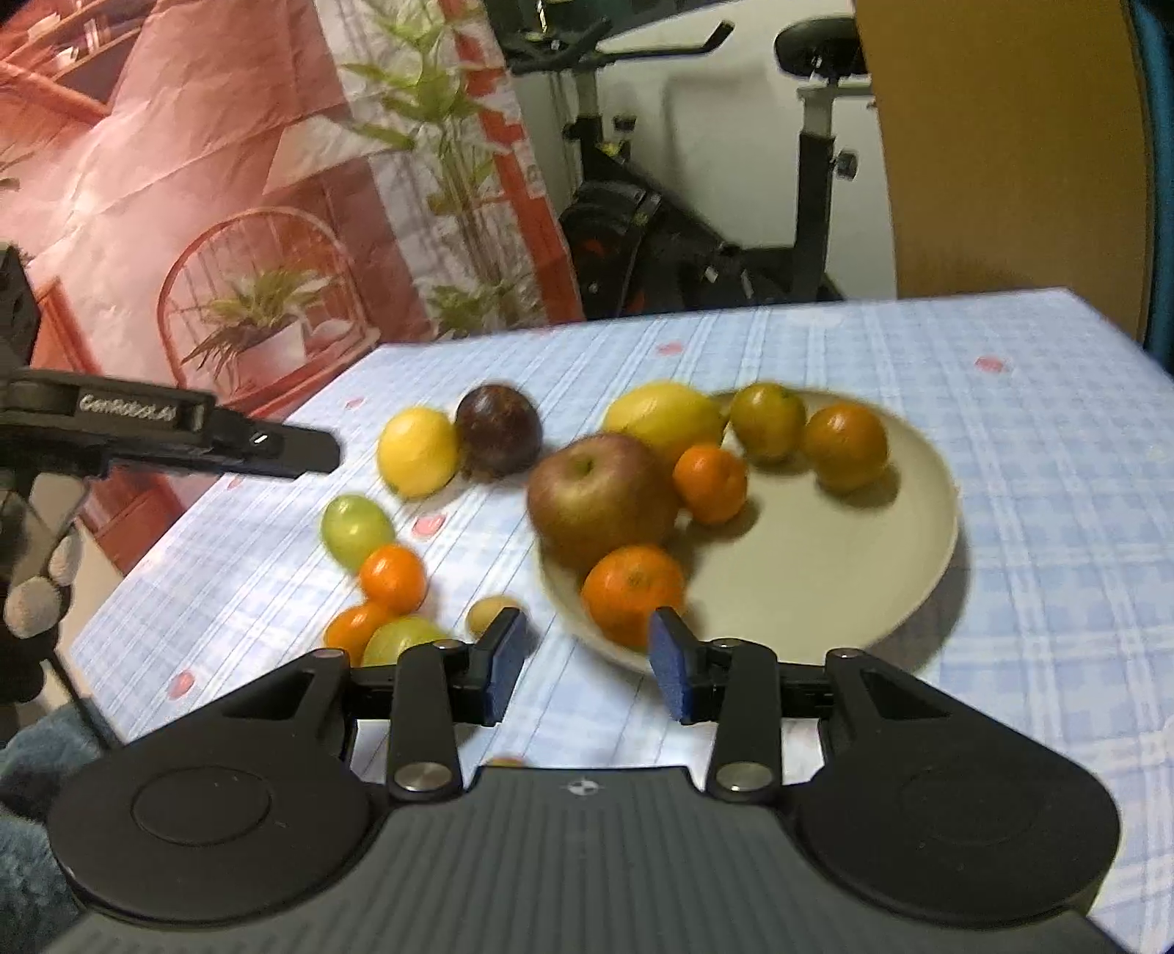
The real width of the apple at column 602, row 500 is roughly 0.06 meters.
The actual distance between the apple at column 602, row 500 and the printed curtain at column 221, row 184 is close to 0.97 meters.
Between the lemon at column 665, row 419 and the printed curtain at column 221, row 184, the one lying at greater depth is the printed curtain.
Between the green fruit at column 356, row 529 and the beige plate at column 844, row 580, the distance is 0.25 meters.
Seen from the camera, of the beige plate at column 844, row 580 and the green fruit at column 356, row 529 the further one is the green fruit.
